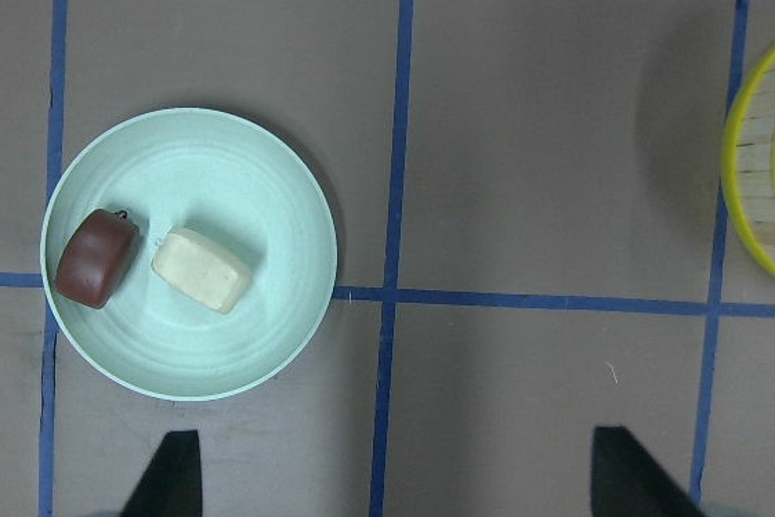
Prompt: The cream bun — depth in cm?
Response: 41.7

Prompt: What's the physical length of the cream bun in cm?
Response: 6.2

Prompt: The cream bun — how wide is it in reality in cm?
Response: 3.8

